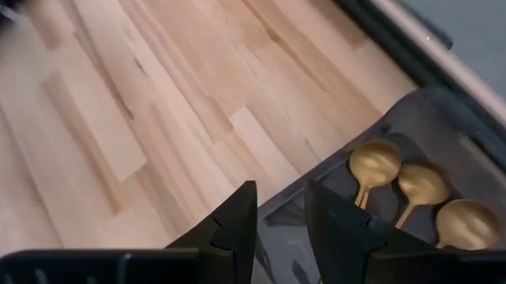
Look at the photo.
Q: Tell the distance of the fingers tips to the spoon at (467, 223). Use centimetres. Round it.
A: 17 cm
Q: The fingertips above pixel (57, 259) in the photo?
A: Yes
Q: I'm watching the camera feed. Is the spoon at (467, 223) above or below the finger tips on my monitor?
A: Below
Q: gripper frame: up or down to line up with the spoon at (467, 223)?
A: Down
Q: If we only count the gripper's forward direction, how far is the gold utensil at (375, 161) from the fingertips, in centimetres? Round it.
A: 11 cm
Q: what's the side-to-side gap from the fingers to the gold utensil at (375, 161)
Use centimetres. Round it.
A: Right: 8 cm
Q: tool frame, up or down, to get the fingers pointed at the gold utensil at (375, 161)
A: Down
